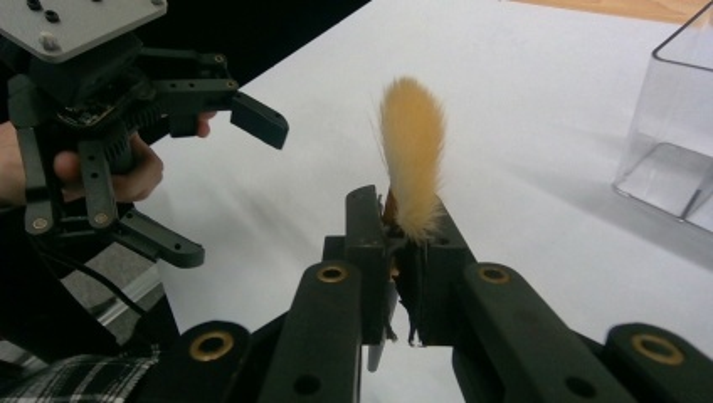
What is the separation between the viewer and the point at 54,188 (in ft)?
0.570

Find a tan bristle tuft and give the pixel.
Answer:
(412, 155)

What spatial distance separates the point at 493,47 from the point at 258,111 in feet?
0.955

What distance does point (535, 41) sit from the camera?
15.04 inches

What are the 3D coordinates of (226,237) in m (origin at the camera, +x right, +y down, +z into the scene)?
(-0.120, 0.034, 0.339)

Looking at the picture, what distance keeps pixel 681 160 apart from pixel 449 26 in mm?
327

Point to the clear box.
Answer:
[673, 126]

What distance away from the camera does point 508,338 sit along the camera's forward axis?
55 millimetres

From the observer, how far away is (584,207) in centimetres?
24.9

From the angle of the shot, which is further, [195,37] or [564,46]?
[195,37]

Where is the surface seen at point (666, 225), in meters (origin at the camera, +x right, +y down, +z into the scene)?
(0.192, 0.015, 0.224)

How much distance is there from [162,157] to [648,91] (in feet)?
1.592

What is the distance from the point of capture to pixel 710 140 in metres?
0.180

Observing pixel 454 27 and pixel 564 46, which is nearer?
pixel 564 46

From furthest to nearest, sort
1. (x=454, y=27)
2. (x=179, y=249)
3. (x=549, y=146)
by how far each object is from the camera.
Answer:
(x=454, y=27), (x=549, y=146), (x=179, y=249)

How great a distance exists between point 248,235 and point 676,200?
313 millimetres

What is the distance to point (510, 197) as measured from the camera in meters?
0.271

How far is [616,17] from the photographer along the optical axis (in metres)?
0.365

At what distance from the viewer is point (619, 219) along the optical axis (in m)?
0.236
